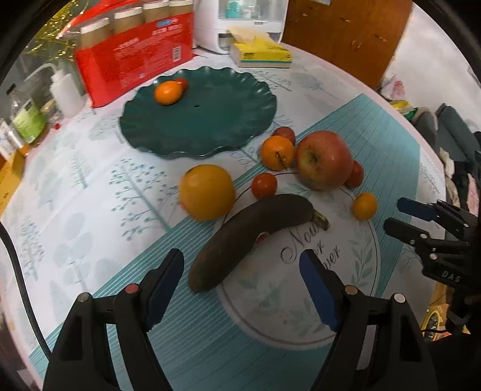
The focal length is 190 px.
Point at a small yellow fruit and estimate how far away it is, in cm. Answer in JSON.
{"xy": [206, 189], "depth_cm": 14.9}
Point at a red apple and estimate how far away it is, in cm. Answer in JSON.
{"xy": [324, 160], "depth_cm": 16.6}
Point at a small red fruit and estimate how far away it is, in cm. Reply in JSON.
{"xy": [354, 181], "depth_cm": 19.8}
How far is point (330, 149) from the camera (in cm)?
16.3
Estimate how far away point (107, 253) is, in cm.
15.8
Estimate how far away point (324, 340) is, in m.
0.135
